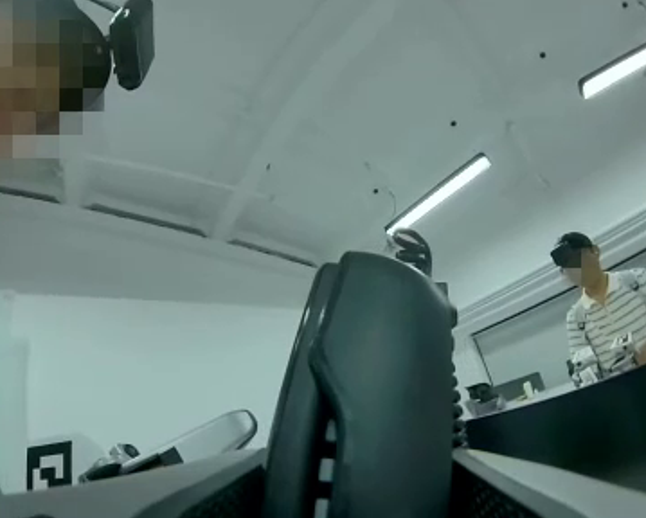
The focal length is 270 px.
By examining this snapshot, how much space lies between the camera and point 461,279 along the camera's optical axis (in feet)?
11.382

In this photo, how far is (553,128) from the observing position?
236.5cm

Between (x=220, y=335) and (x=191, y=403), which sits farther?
(x=220, y=335)

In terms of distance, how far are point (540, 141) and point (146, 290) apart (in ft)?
14.016

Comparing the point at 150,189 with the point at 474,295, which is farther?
the point at 474,295

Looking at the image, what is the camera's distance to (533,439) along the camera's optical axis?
37.7 centimetres

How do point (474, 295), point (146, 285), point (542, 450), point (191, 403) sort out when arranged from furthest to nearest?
point (474, 295), point (146, 285), point (191, 403), point (542, 450)

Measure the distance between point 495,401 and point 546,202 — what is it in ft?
7.988

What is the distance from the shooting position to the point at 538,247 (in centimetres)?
271.6

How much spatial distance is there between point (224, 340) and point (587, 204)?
13.463 ft

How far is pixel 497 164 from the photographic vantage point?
9.475 ft

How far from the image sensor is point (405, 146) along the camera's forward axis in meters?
2.691

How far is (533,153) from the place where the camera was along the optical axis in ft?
8.605

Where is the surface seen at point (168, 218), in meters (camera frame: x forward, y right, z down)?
(2.844, -1.661, -0.483)

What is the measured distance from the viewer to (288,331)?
9.280 ft

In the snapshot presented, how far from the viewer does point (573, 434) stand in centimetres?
32.4

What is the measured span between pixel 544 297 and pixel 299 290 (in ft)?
10.100

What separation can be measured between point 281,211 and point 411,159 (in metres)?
1.526

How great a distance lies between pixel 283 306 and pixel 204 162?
65.38 inches

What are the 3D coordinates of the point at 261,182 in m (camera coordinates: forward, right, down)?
(2.802, -0.618, -0.781)

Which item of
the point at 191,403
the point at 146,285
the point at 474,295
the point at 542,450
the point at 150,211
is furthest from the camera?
the point at 474,295

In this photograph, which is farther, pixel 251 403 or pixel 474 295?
pixel 474 295

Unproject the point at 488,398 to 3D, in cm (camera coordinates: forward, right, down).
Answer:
(212.4, 162.8, 131.6)
